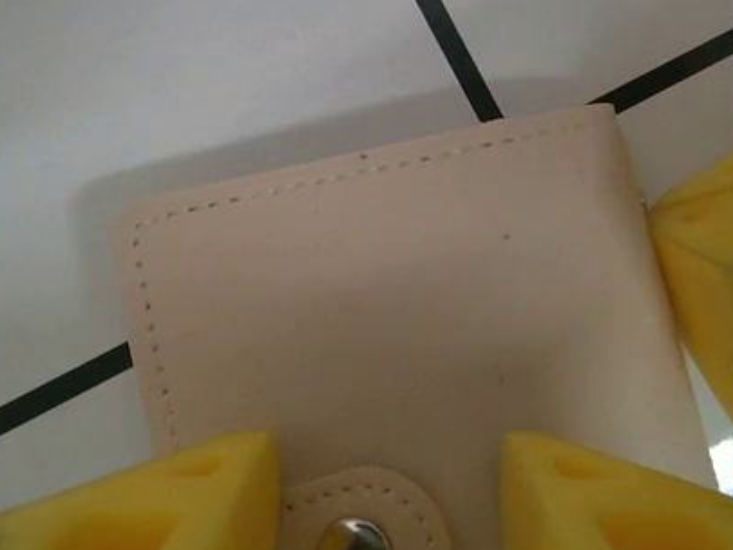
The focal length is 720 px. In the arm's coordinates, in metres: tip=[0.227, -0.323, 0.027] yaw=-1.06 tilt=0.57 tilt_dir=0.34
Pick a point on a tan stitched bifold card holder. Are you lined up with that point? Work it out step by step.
Tan stitched bifold card holder: pixel (395, 306)
Spot straight below the gripper: (389, 463)
Gap right in the image ≈ 0.001 m
Gap up in the image ≈ 0.021 m
Image right, in the arm's axes = (cos(yaw), sin(yaw)) = (cos(-1.06), sin(-1.06)) = (0.489, -0.872)
Image up, in the arm's axes = (-sin(yaw), cos(yaw)) = (0.872, 0.489)
Move = gap right · image right + gap up · image up = 0.001 · (0.489, -0.872) + 0.021 · (0.872, 0.489) = (0.019, 0.009) m
New position = tip + move = (0.227, -0.323) + (0.019, 0.009) = (0.246, -0.314) m
Distance to move = √(0.019² + 0.009²) = 0.021 m
Lined up (within 0.02 m)? 0.021 ≥ 0.02, so no
